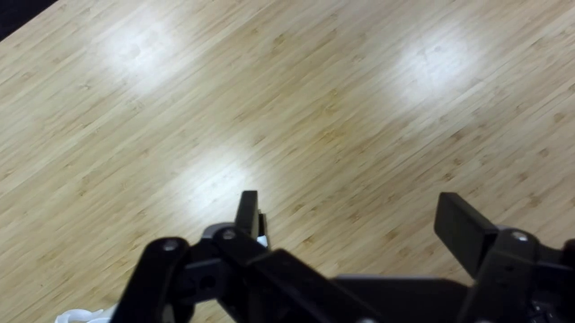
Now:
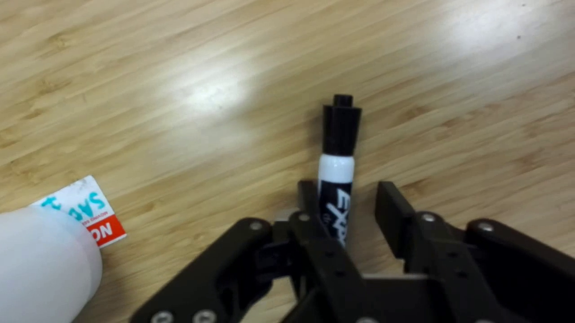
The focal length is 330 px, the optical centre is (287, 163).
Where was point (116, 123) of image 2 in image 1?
hidden
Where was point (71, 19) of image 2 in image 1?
[146, 201]
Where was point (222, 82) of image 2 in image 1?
[212, 211]
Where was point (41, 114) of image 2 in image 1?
[138, 244]
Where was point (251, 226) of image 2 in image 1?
on the gripper
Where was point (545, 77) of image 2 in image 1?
[346, 174]
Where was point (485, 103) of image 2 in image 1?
[325, 191]
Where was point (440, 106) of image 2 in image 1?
[306, 197]
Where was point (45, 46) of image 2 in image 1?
[136, 215]
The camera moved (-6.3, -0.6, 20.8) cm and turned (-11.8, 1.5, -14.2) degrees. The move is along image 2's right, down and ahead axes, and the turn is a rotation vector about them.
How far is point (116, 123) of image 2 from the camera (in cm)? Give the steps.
In image 1: hidden, so can't triangulate
Depth by eye: about 16.2 cm
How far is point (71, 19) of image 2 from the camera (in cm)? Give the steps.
In image 1: (146, 201)
Lens distortion: small
Corrected for the turn = (146, 201) rotated by (11.8, -1.5, 14.2) degrees = (138, 96)
Shift in y = 96 - 19 = 77 px
Pixels from centre = 96 - 163 = -67 px
Depth = (focal length * move down - pixels from centre * move ahead) / shift = (330 * (-0.6) - (-67) * 20.8) / 77 = (-198 - (-1393.6)) / 77 = 1195.6 / 77 = 15.5 cm
